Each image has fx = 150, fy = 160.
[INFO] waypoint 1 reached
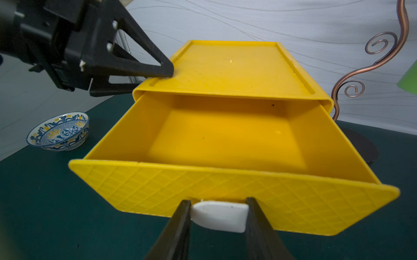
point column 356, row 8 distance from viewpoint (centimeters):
33.7
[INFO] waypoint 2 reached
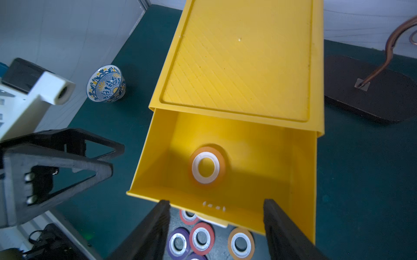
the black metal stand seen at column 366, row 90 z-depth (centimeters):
33.3
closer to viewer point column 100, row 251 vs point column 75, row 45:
point column 100, row 251
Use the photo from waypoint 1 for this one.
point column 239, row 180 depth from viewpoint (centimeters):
7.6
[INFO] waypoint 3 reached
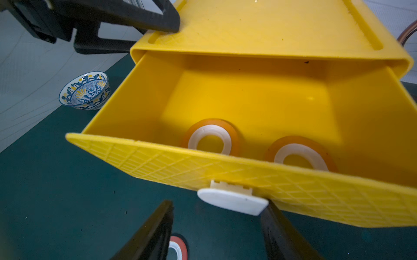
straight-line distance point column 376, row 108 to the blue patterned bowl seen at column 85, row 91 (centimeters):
58.1
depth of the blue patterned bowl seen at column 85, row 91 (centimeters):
41.6
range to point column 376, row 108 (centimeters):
11.0
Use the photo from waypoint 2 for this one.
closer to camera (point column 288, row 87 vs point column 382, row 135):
point column 288, row 87
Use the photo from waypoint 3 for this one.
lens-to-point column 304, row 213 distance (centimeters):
10.2
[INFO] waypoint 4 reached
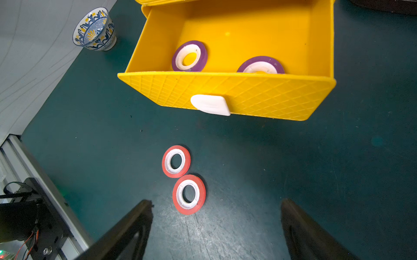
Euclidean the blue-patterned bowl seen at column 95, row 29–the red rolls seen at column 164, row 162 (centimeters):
44.6
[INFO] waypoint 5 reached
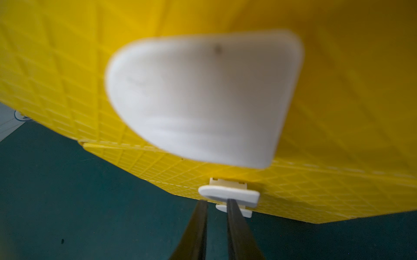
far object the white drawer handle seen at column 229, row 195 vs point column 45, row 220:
point column 45, row 220
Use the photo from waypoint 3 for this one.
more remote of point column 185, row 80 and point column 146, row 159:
point column 185, row 80
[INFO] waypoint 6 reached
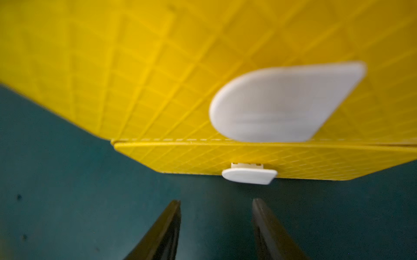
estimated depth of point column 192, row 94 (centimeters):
5.0
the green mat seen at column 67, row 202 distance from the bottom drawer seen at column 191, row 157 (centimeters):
16.5
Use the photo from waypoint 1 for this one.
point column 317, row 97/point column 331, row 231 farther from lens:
point column 317, row 97
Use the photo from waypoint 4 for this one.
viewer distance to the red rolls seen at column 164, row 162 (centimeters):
25.6
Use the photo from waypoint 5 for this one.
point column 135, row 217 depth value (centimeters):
20.4
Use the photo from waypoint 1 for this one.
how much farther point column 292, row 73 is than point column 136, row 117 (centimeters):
4.3
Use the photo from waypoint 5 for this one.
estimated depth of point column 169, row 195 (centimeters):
21.4
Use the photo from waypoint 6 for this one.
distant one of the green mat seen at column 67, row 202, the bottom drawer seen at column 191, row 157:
green mat
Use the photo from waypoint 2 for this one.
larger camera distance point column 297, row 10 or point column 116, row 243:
point column 116, row 243
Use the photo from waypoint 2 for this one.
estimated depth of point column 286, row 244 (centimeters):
7.0
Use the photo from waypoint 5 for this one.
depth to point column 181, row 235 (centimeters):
18.3
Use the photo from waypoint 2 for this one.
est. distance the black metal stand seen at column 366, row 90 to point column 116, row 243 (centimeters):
67.0
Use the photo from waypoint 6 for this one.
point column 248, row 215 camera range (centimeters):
13.1
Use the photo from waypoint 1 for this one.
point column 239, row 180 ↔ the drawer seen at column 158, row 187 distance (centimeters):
4.8
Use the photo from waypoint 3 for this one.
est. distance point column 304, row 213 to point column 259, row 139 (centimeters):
6.6
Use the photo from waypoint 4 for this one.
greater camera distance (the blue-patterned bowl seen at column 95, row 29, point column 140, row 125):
blue-patterned bowl seen at column 95, row 29
